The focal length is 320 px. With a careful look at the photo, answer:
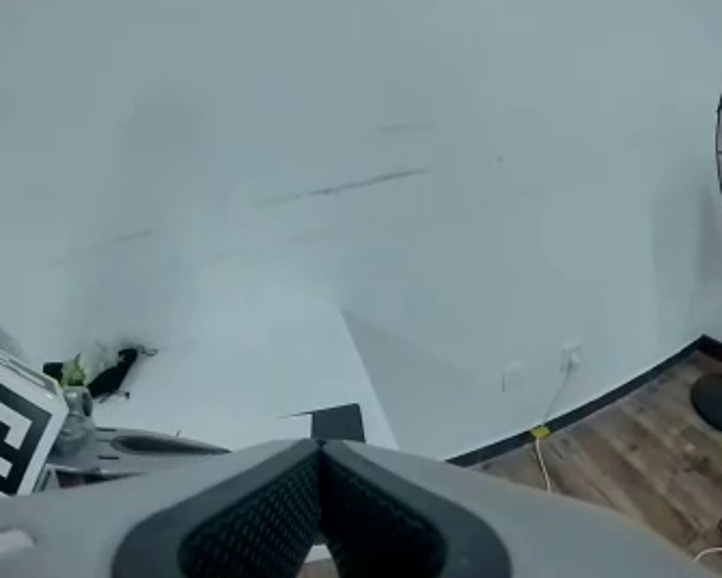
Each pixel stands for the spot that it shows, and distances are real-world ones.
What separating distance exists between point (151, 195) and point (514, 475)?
146.5 cm

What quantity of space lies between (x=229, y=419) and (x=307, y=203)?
503 millimetres

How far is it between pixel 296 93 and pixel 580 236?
0.931 metres

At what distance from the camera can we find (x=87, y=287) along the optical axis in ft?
2.243

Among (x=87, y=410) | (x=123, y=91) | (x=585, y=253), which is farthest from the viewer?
(x=585, y=253)

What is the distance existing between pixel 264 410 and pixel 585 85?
1.216m

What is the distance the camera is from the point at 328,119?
0.704 m

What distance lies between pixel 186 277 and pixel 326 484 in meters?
0.772

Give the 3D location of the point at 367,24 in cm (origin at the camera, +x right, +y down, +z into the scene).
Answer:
(3.1, -62.9, 65.2)

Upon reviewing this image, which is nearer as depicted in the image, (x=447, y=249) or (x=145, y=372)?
(x=145, y=372)

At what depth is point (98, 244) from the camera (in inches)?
26.04

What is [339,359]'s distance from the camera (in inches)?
24.64

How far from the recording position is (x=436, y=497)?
7.3 centimetres

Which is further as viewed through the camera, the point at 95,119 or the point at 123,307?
the point at 123,307

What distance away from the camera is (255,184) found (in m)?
0.712

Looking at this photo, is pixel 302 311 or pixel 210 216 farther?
pixel 302 311

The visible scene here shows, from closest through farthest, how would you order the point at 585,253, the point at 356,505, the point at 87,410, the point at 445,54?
1. the point at 356,505
2. the point at 87,410
3. the point at 445,54
4. the point at 585,253

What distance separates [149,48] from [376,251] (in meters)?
0.748

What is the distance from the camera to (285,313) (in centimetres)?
82.1

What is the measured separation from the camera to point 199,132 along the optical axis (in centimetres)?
64.7

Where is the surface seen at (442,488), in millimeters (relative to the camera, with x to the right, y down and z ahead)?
(22, 52, 78)

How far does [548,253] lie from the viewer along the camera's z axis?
93.5 cm

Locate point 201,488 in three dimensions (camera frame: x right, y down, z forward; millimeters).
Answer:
(-39, 51, 69)
